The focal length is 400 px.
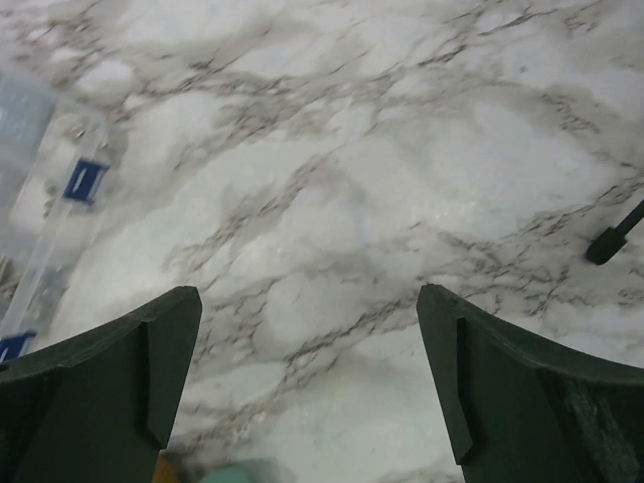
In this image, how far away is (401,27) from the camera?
248 millimetres

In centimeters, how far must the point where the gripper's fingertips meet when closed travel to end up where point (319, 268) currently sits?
10.3

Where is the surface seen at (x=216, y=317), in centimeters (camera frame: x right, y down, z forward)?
(-7.1, 4.9, 26.0)

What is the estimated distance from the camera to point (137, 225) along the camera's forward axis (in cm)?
26.7

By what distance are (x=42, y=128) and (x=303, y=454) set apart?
28.3 centimetres

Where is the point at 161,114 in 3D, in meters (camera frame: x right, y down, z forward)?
(-0.111, -0.088, 0.266)

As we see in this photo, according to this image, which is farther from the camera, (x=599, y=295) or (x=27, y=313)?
(x=27, y=313)

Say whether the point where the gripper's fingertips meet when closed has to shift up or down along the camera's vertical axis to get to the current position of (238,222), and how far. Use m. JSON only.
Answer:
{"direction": "up", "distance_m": 0.033}

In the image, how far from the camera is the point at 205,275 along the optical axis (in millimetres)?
261

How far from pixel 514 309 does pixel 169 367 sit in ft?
0.659

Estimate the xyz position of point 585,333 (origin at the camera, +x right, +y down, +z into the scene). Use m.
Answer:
(0.155, 0.053, 0.232)

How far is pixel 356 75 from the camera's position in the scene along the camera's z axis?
25.1 cm

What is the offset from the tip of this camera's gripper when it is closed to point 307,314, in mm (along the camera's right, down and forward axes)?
(-5, 25, 103)

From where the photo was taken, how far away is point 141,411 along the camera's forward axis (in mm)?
101

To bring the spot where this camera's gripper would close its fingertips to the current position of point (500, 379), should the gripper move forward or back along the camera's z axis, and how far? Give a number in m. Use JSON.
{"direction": "back", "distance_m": 0.067}

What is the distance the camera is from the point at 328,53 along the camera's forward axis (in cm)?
25.3

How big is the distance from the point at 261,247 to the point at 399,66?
0.473ft

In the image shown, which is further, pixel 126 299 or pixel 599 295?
pixel 126 299

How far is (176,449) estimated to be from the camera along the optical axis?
262 mm

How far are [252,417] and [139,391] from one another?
0.569ft

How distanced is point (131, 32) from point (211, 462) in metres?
0.296

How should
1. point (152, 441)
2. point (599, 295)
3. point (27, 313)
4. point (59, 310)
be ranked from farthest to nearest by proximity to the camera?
point (59, 310) → point (27, 313) → point (599, 295) → point (152, 441)

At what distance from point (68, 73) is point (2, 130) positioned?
0.197ft

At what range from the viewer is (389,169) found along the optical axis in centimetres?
24.7

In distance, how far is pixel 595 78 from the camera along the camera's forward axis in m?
0.234

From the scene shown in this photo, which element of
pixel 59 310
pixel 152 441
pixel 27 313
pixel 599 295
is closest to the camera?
pixel 152 441

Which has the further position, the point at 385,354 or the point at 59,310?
the point at 59,310
